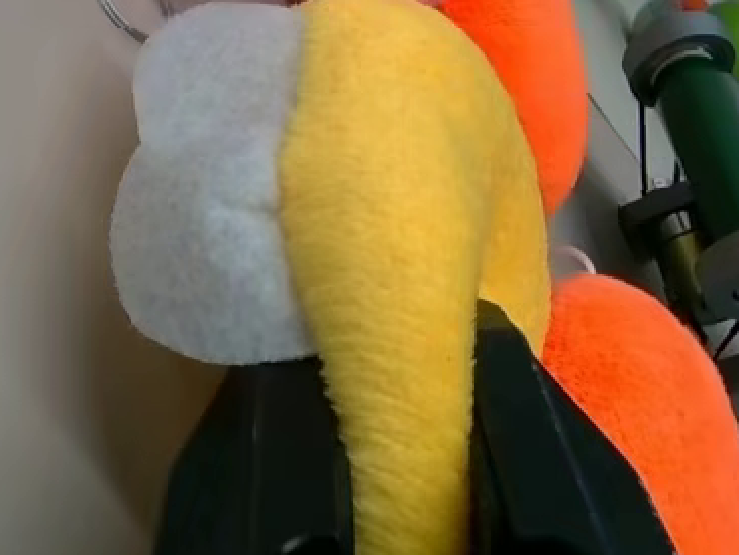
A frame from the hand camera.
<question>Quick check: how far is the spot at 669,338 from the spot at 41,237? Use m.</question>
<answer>Close to 0.109m.</answer>
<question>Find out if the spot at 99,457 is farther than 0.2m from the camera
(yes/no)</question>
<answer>No.</answer>
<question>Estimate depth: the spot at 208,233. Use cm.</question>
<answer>That's 7.0cm.</answer>
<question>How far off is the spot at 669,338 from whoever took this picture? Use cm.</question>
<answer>Approximately 14.8cm.</answer>
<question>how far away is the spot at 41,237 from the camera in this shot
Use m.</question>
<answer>Approximately 0.099m.</answer>
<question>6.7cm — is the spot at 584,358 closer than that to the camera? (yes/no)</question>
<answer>No.</answer>
